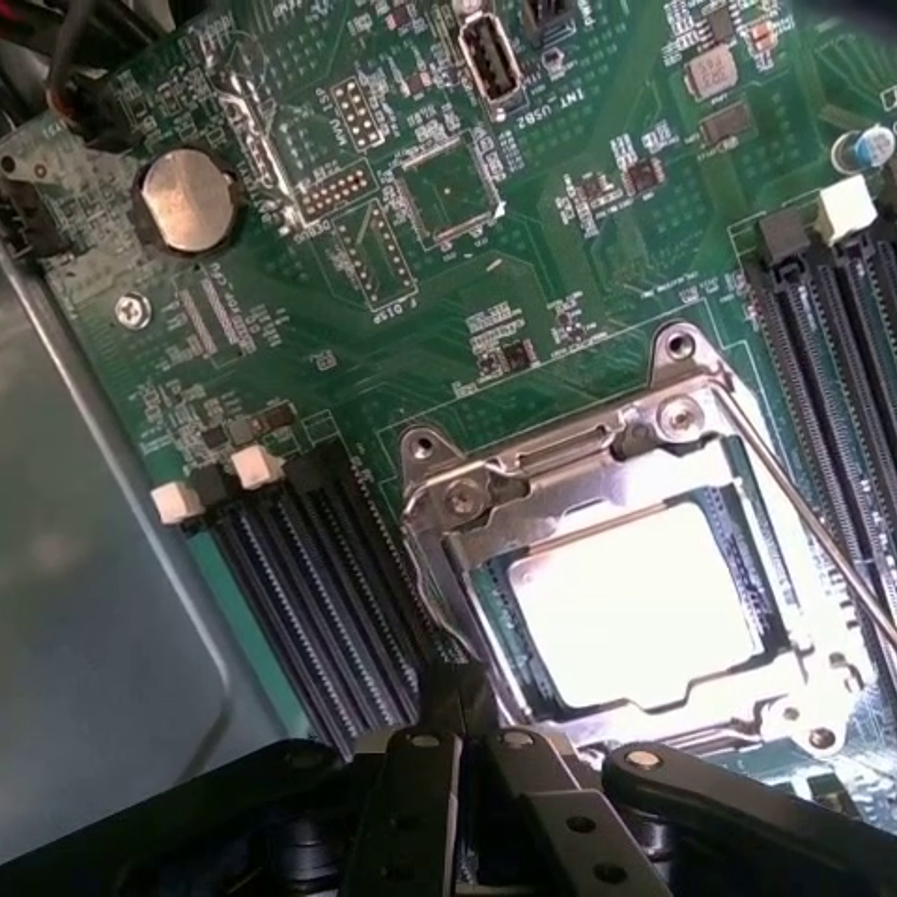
<question>In which direction, right or left, would the cpu travel across the frame if it were brought toward the middle?</question>
<answer>left</answer>
<question>Should the camera swing right or left to bring the cpu toward the centre of the view?</question>
<answer>right</answer>
